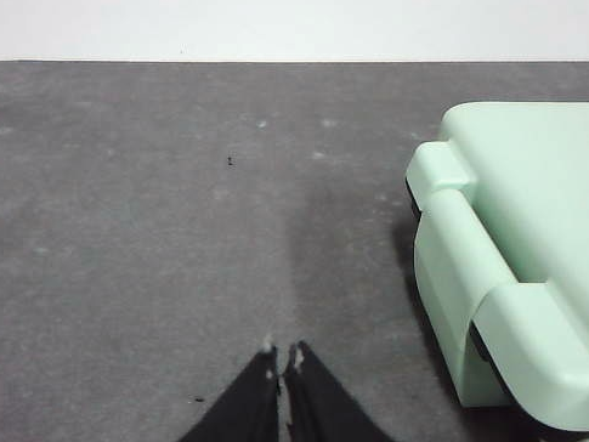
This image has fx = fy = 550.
[request] Please compare pixel x=309, y=420 and pixel x=35, y=128 and say which is nearer to the camera.
[reply] pixel x=309, y=420
[request] Estimate how far from the lens pixel x=160, y=43 is. [centimetres] Leave out the unit.
[reply] 67.2
[request] Who is nearer to the camera, pixel x=222, y=440 or pixel x=525, y=290?
[reply] pixel x=222, y=440
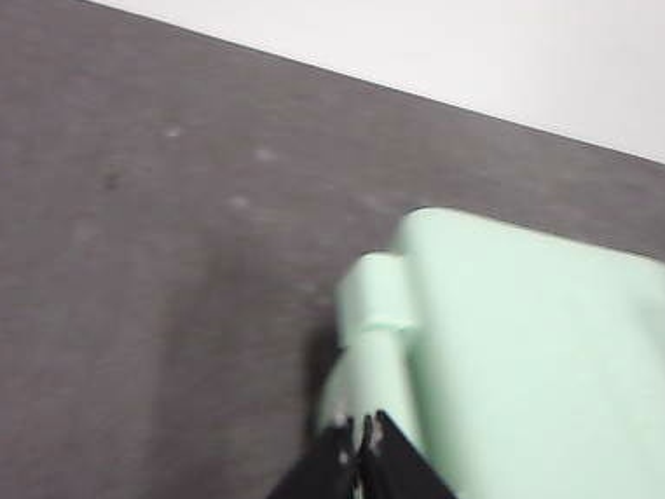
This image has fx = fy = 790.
[request] Please compare pixel x=486, y=203 and pixel x=590, y=100 and say which is nearer to the camera.
[reply] pixel x=486, y=203
[request] Estimate how far from the lens pixel x=487, y=143 is. [centimetres] Leave out the unit.
[reply] 70.3
[request] Who is nearer to the camera, pixel x=449, y=355 or pixel x=34, y=138?
[reply] pixel x=449, y=355
